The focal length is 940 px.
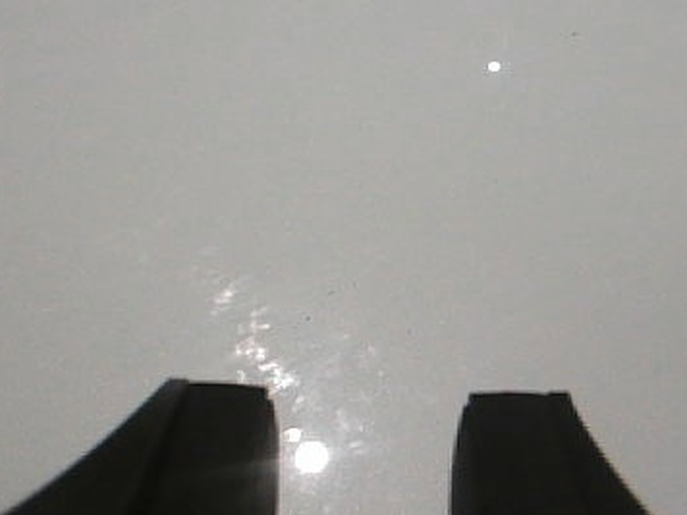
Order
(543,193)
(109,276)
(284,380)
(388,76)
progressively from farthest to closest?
(388,76)
(543,193)
(109,276)
(284,380)

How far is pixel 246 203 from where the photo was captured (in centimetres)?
49.5

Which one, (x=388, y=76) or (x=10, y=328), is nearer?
(x=10, y=328)

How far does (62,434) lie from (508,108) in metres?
0.300

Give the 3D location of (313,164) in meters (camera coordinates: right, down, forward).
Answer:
(-0.016, -0.051, 0.515)

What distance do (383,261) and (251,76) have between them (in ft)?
0.556

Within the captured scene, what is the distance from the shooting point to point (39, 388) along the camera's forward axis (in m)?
0.421

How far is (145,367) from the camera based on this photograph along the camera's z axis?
0.427 meters

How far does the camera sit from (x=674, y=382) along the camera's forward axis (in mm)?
412

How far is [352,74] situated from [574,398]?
253 millimetres

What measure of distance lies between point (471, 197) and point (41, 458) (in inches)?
9.56

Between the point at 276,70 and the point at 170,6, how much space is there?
100 mm

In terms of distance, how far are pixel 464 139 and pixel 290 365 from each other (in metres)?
0.177

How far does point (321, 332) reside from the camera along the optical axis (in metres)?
0.437

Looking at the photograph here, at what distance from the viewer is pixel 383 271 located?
46.1 centimetres

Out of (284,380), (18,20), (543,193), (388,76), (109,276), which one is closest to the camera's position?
(284,380)

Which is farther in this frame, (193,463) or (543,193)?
(543,193)

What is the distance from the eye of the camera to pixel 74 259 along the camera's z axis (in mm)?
471

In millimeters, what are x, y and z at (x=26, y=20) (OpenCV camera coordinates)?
(-203, -152, 613)

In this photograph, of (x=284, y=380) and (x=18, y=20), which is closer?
(x=284, y=380)

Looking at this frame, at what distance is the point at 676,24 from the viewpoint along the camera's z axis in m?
0.595

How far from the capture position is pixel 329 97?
0.553m

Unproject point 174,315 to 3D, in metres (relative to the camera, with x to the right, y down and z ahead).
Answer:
(-0.079, 0.027, 0.446)
